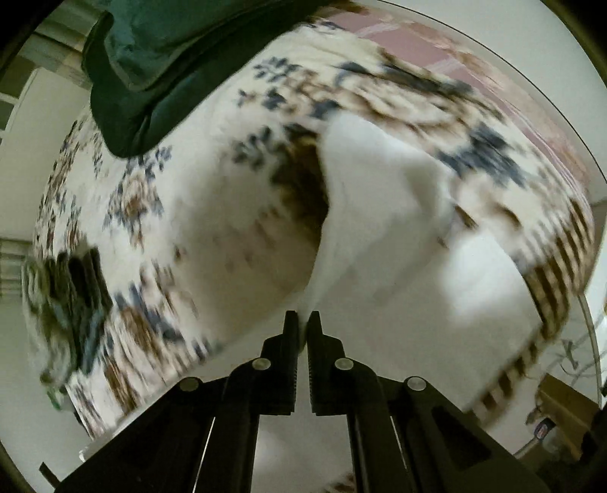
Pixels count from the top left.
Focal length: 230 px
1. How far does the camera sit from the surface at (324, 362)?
80 mm, roughly.
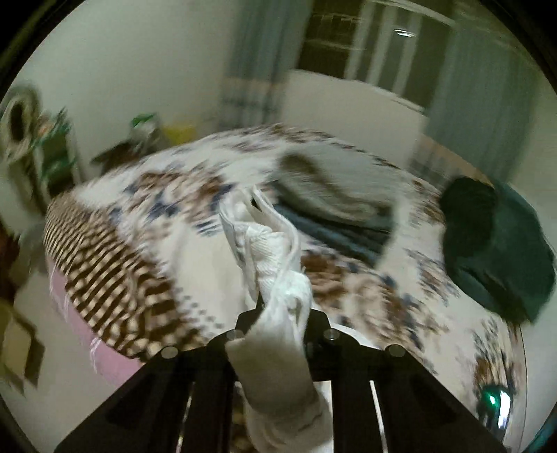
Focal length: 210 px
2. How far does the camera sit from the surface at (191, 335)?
287 mm, roughly.
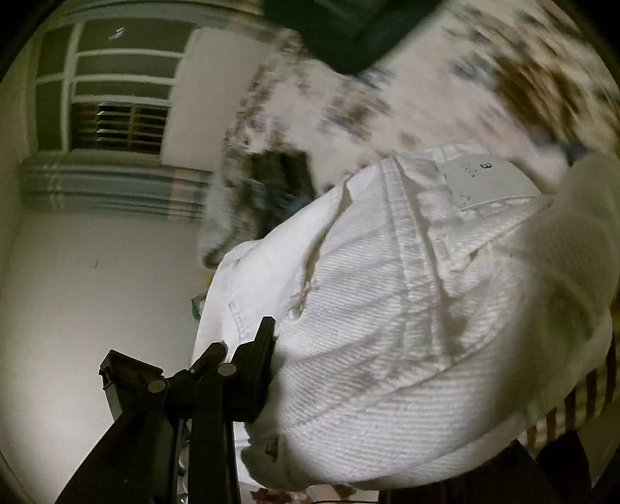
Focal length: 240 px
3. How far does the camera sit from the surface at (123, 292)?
1672 mm, roughly.
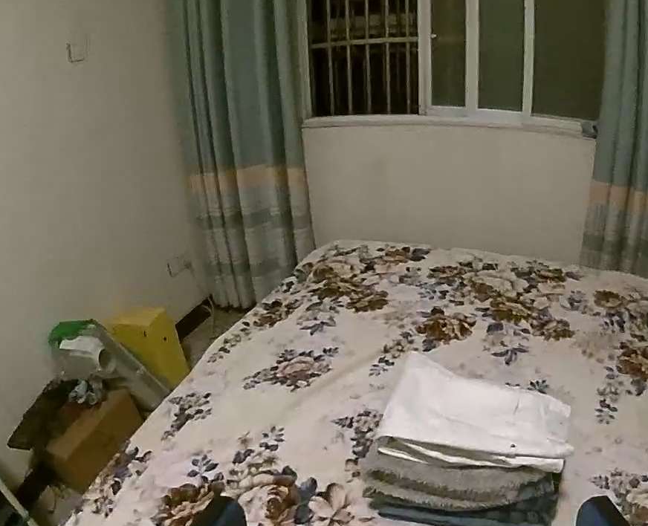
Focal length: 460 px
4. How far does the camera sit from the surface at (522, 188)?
1741 mm, roughly.
